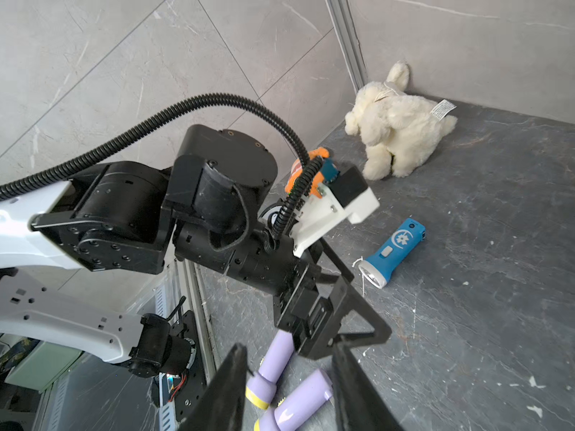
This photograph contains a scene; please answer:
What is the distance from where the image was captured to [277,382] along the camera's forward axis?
39.4 cm

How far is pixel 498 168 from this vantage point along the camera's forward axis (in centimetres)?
38.8

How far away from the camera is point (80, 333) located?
1.183 ft

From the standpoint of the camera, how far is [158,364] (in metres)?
0.439

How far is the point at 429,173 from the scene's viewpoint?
0.450m

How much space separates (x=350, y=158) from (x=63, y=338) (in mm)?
607

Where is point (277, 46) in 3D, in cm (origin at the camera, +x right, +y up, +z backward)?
(-2.4, 39.0, -59.9)

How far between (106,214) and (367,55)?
0.729 meters

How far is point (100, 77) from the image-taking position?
49.4cm

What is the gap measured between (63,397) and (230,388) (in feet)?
3.082

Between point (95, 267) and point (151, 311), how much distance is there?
583 millimetres

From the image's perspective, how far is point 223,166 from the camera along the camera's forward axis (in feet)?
0.509

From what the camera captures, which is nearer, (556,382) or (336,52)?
(556,382)

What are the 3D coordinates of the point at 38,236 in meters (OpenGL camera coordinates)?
(-0.170, -0.013, -0.168)

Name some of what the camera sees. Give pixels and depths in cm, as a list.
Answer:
- blue flashlight (392, 254): 37.1 cm

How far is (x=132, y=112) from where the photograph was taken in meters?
0.544

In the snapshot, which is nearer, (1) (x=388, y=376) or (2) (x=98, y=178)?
(2) (x=98, y=178)

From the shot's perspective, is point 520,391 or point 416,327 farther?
point 416,327
